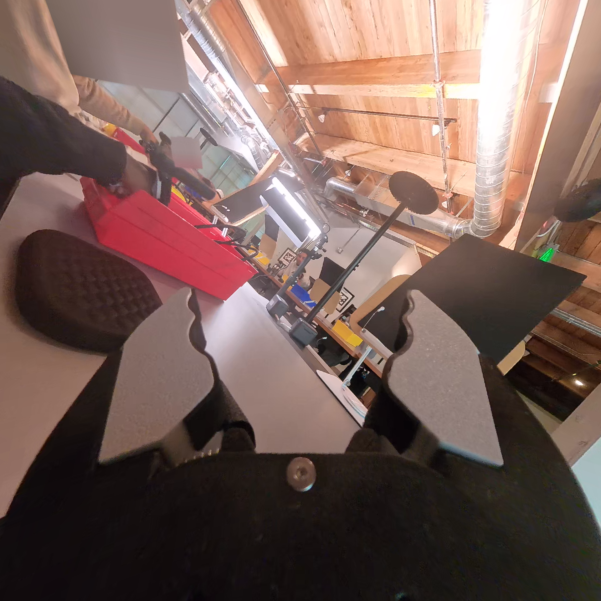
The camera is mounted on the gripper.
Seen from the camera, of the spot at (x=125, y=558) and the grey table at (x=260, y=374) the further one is the grey table at (x=260, y=374).
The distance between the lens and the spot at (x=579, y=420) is 3903 millimetres.
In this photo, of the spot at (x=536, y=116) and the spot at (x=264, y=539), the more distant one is the spot at (x=536, y=116).
